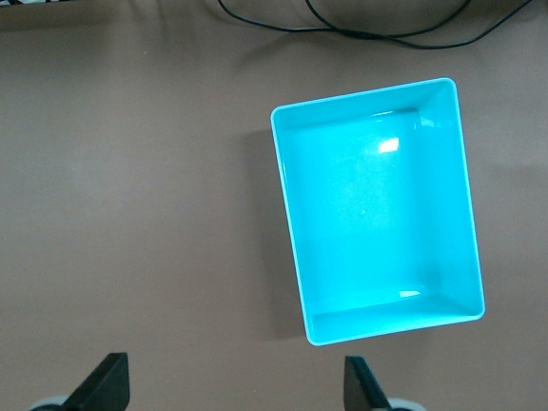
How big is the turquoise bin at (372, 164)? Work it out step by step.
True size ≈ 31.9 cm
Opposite edges: (361, 92), (400, 330)
Size in pixels = √((400 - 361)² + (330 - 92)²) = 241 px
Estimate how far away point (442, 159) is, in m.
0.518
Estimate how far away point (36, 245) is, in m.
0.596
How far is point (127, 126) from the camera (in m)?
0.581
